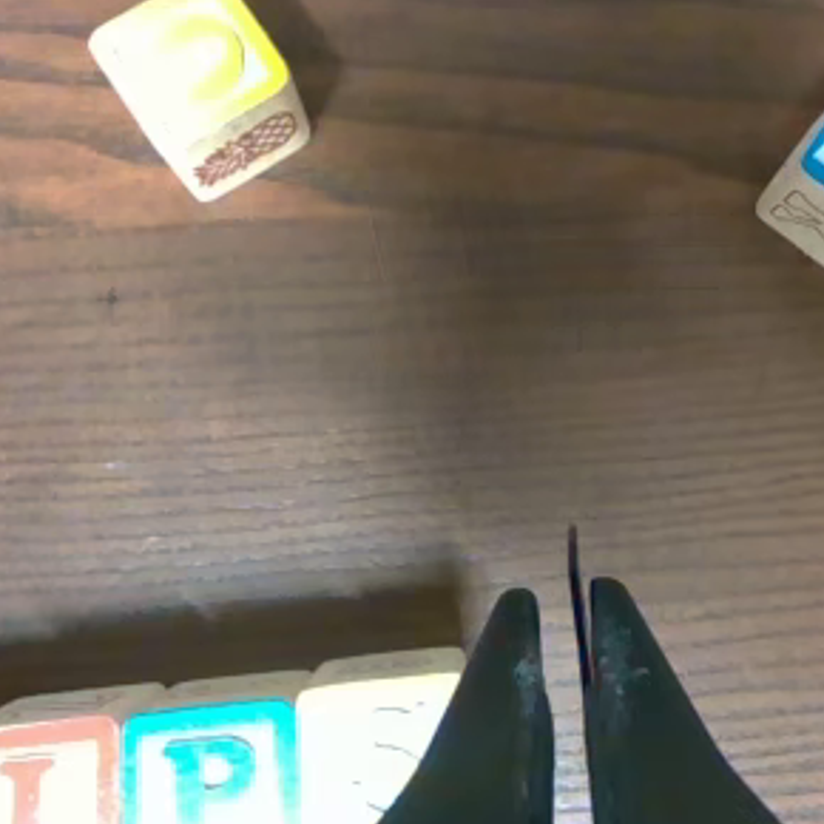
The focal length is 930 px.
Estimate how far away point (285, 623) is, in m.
0.190
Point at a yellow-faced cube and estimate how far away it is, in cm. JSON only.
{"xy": [194, 66], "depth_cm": 17.9}
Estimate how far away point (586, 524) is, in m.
0.200
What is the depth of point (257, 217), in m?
0.205
